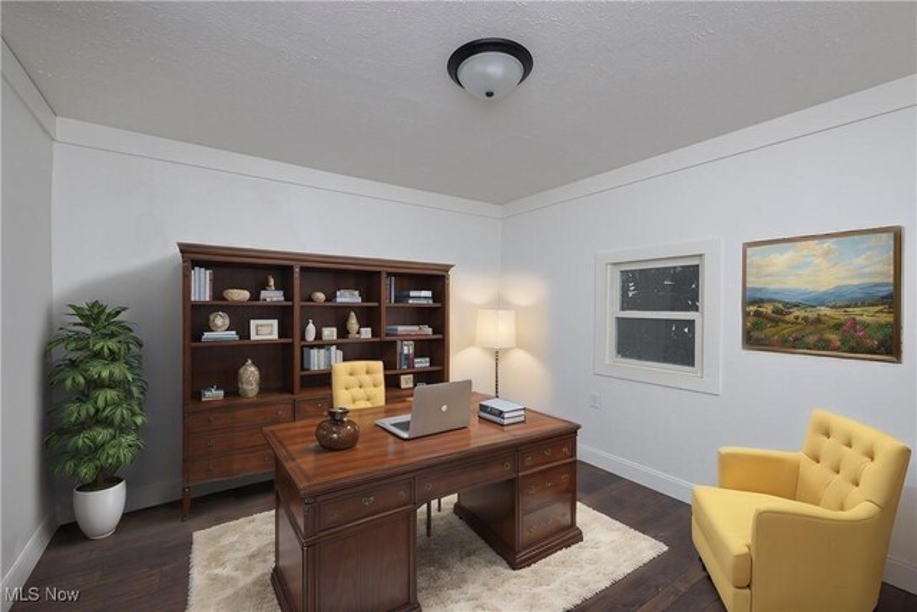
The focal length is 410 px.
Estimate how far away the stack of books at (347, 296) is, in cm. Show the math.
Edges: (334, 297), (362, 297)
Physical span ≈ 24.4 cm
Span in pixels = 362 − 334 = 28 px
Distance from the camera = focal length × physical span / span in pixels = 410 × 24.4 / 28 = 357.3 cm
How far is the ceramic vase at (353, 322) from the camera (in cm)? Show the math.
Edges: (351, 311), (354, 338)
Physical span ≈ 24.2 cm
Span in pixels = √((354 − 351)² + (338 − 311)²) = 27 px
Distance from the camera = focal length × physical span / span in pixels = 410 × 24.2 / 27 = 367.5 cm
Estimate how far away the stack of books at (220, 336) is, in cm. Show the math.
Edges: (201, 337), (238, 335)
Physical span ≈ 27.3 cm
Span in pixels = √((238 − 201)² + (337 − 335)²) = 37 px
Distance from the camera = focal length × physical span / span in pixels = 410 × 27.3 / 37 = 302.5 cm
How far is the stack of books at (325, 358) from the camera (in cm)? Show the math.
Edges: (302, 359), (343, 356)
Physical span ≈ 34.6 cm
Span in pixels = √((343 − 302)² + (359 − 356)²) = 41 px
Distance from the camera = focal length × physical span / span in pixels = 410 × 34.6 / 41 = 346.0 cm
